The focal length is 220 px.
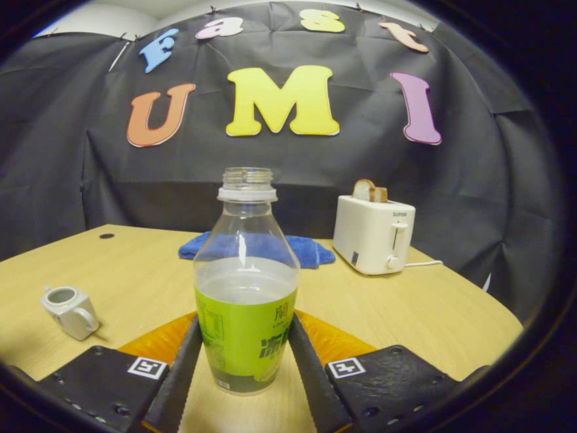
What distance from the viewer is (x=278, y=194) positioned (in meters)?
0.638

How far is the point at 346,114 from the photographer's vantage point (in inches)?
22.44

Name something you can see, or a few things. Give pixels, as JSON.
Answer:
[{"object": "teapot", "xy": [71, 311]}, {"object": "water bottle", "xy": [246, 287]}]

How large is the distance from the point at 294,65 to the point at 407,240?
0.722 metres

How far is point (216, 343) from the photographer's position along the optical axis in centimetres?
9.8

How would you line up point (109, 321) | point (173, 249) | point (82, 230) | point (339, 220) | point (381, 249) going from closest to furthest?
point (109, 321) → point (381, 249) → point (173, 249) → point (339, 220) → point (82, 230)

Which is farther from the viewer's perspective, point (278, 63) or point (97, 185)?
point (97, 185)

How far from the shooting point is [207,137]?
631 mm

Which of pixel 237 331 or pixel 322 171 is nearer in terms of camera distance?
pixel 237 331

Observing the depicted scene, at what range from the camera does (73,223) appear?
1.925 ft

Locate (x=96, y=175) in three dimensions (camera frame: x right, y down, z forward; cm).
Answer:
(-91.8, -24.0, 67.2)

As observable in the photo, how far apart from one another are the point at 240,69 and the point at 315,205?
63.7cm

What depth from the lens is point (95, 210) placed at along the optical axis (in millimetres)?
695

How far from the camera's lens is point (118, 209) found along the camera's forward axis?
70.3 cm

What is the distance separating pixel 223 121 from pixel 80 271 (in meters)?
0.664

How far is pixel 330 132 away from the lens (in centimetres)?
58.9

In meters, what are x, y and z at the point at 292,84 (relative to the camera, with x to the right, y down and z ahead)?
(0.039, -0.505, 0.576)

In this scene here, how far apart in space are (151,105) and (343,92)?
0.764 meters
